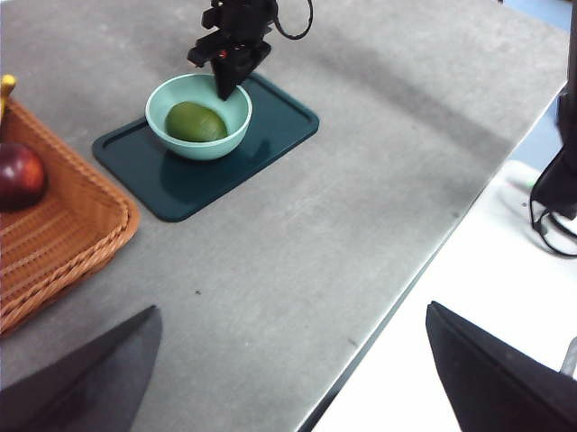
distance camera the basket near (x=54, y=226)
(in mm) 425 mm
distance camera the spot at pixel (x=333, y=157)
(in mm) 545 mm
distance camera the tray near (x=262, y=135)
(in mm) 551 mm
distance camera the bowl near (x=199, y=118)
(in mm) 485 mm
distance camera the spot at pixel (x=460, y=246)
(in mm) 481 mm
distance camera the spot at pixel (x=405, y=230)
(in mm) 486 mm
